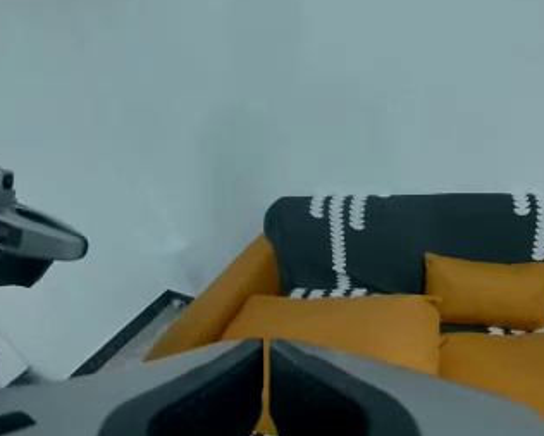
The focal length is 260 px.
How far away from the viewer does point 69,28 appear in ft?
2.963

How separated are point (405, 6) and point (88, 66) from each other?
1.483 metres

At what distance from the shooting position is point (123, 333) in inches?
49.65

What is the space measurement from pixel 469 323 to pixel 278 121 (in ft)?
2.681

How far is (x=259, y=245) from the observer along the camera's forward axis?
91.1 cm

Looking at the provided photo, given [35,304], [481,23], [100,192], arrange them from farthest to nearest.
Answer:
[100,192]
[35,304]
[481,23]

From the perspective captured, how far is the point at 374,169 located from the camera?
747 mm

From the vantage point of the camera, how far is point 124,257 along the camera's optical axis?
1.310m

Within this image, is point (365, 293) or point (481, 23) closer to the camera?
point (481, 23)

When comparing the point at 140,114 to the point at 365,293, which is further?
the point at 140,114

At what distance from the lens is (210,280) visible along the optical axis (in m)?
1.386

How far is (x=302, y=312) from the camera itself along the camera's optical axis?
612 millimetres

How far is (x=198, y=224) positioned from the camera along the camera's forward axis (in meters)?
1.225

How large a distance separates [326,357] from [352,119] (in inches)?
29.26

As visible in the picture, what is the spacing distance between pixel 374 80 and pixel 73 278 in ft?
4.904

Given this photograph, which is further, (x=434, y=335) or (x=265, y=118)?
(x=265, y=118)

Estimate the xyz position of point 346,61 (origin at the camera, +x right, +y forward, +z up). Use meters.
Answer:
(0.212, 0.644, 0.437)

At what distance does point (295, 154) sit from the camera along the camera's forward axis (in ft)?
2.774

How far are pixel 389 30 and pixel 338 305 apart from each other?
2.346 ft

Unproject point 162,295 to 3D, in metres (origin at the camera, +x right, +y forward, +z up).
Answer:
(-0.681, 1.518, -0.489)

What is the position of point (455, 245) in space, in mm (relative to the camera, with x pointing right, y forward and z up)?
(510, 637, -79)

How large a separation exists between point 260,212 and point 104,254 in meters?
0.882

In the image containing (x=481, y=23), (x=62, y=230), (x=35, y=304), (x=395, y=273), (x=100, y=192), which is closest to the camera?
(x=62, y=230)
